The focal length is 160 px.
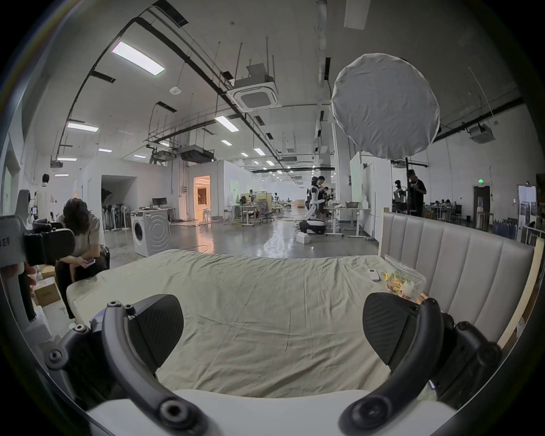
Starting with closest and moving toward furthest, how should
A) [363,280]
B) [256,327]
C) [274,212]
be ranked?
[256,327], [363,280], [274,212]

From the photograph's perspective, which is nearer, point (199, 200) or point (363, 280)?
point (363, 280)

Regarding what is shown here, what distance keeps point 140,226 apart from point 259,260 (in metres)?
2.457

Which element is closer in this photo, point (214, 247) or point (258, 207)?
point (214, 247)

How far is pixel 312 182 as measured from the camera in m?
4.230

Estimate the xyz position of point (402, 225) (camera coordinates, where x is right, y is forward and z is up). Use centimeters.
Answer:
(77.6, 75.9, -4.6)

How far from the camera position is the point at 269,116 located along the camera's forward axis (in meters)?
6.657

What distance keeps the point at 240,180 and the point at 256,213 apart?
2249 millimetres

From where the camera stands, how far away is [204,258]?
1.195m

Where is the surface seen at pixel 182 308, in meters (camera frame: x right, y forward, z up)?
(-0.387, 0.549, -0.387)

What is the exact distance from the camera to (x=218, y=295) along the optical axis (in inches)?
27.16

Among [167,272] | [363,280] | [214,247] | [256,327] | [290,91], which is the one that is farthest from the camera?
[290,91]

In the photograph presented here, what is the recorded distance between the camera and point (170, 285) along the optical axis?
2.376 feet

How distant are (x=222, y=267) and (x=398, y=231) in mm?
1167

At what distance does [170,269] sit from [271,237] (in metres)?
3.319

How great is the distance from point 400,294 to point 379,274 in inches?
10.72

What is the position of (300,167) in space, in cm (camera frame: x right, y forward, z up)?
(137.2, 758.2, 250.7)

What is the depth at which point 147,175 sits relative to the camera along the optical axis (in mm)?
5713

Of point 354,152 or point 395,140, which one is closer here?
point 395,140

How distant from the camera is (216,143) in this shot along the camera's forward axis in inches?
288.58

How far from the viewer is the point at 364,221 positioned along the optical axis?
3.935 m

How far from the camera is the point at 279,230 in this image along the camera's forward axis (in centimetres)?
503.1

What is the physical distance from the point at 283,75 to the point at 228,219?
6184 mm
